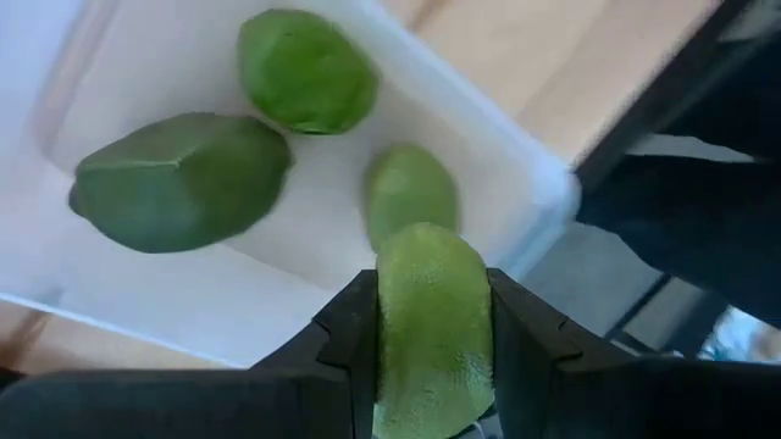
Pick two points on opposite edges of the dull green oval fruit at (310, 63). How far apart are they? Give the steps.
Actual span ≈ 4.1 cm
Edge pixels: (263, 111), (340, 33)
Span in the image = sqrt((340 - 263)^2 + (111 - 33)^2) = 110 px
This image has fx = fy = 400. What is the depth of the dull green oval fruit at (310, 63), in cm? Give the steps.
Depth = focal length * actual span / span in the image = 400 * 4.1 / 110 = 14.9 cm
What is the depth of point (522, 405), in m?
0.07
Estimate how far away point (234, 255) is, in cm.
19.9
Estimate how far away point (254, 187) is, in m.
0.15
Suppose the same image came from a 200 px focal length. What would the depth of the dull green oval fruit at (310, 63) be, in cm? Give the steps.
Depth = focal length * actual span / span in the image = 200 * 4.1 / 110 = 7.5 cm
